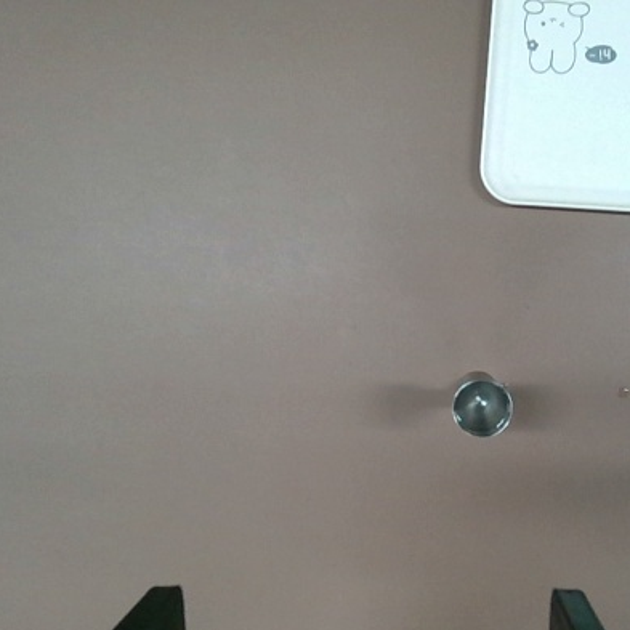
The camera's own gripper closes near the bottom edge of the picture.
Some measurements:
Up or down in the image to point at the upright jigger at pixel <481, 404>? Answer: up
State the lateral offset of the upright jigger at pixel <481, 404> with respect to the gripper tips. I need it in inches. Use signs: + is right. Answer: 3.2
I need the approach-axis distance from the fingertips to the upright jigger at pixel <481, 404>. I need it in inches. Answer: 16.7
